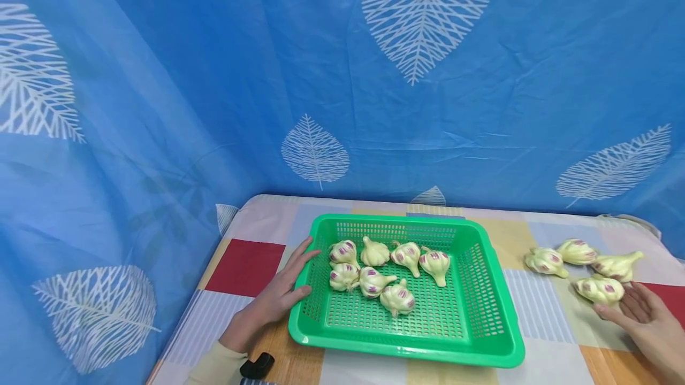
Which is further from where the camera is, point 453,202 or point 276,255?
point 453,202

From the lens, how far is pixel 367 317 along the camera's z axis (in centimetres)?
48.9

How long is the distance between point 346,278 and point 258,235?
27.0cm

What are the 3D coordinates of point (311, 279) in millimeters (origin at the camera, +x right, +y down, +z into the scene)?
(-53, 182, 471)

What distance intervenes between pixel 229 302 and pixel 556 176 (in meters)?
0.772

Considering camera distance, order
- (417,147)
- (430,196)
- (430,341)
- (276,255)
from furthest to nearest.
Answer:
(430,196)
(276,255)
(417,147)
(430,341)

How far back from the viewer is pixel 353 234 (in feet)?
1.871

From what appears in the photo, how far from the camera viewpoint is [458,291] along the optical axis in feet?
1.656

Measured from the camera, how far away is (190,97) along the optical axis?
0.482 meters

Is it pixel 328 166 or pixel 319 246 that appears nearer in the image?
pixel 319 246

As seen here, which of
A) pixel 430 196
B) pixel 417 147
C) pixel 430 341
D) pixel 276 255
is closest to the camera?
pixel 430 341

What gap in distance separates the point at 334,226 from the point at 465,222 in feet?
0.903

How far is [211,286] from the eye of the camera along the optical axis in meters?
0.559

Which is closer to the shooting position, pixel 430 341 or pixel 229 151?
pixel 430 341

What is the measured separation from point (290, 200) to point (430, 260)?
40.9cm

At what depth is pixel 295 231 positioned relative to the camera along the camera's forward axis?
0.651 metres

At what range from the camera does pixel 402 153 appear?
1.848 feet

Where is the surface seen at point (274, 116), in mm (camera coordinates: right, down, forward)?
(-135, -175, 518)

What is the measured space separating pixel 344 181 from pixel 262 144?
0.231 metres

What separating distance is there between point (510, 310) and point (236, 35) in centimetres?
64.1

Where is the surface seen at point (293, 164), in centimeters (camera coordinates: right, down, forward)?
(-12.0, -8.0, 63.9)

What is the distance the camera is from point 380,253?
525mm

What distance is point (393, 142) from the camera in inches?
21.11
